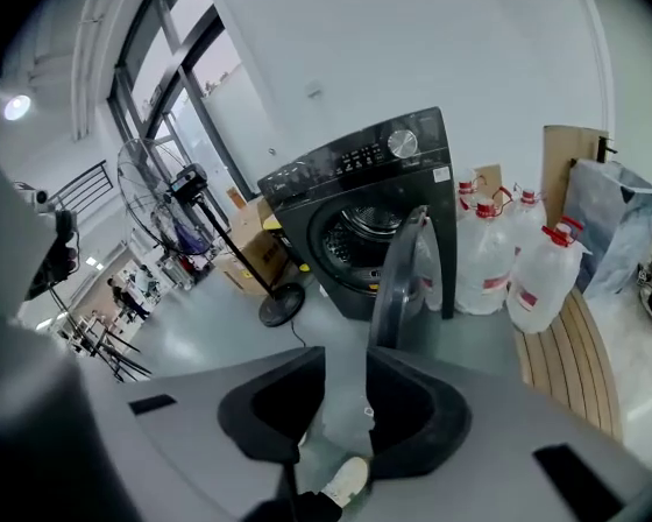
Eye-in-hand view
### What is the true 3D distance from pixel x=250, y=375 to pixel x=385, y=156? I need it in cm.
45.3 centimetres

### Camera distance of pixel x=385, y=156? I need it in cm.
36.4 centimetres

### What is the depth value of pixel x=470, y=362? I need it in cm.
51.6 centimetres

### What's the distance to pixel x=241, y=242 from the camera position? I need it in cm.
144.3 centimetres

### In this photo, does pixel x=250, y=375 lie less than 20 centimetres from the point the shot was taken from?
Yes

### What's the depth of pixel x=295, y=262 in this frame? I need it in cm.
161.2 centimetres

### distance from pixel x=235, y=196 to pixel x=474, y=178? I need it in cm.
197.3 centimetres

